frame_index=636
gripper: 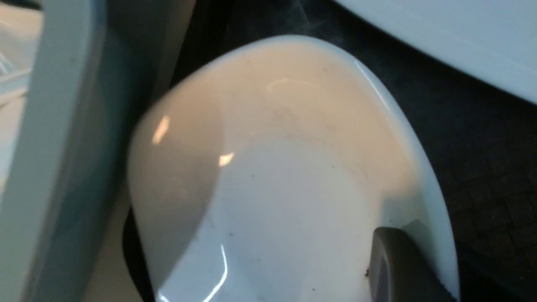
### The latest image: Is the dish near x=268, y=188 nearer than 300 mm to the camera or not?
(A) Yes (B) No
A

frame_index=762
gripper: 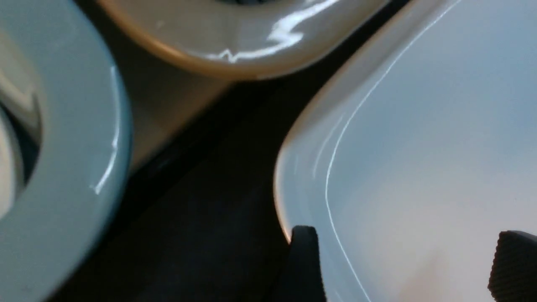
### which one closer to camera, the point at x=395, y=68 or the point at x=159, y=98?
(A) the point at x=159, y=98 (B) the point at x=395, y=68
A

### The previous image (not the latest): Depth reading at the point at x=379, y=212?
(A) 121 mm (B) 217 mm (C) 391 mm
A

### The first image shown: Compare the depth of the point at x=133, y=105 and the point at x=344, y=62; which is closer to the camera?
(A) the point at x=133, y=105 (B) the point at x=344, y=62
B

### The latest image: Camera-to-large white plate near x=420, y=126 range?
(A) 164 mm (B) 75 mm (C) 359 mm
A

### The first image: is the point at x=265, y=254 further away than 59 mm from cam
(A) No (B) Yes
B

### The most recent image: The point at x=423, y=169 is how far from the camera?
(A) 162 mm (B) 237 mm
A

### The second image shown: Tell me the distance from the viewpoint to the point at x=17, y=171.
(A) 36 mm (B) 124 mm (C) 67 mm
B

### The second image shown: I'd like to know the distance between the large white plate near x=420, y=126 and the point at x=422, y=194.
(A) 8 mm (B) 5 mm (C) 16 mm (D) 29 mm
D

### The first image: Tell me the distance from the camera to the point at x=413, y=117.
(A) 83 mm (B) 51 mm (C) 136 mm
C

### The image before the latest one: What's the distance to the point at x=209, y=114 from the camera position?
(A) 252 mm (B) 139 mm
B

